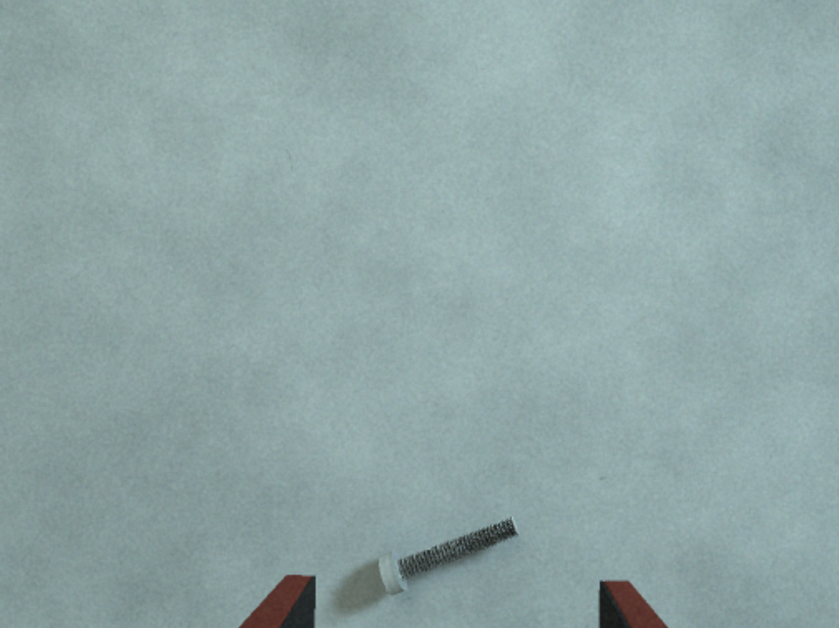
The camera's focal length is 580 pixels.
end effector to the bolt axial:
3.1 cm
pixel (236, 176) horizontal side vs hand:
left
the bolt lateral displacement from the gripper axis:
left by 0.5 cm
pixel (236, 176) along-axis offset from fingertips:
3.7 cm
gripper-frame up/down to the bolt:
up by 0.4 cm
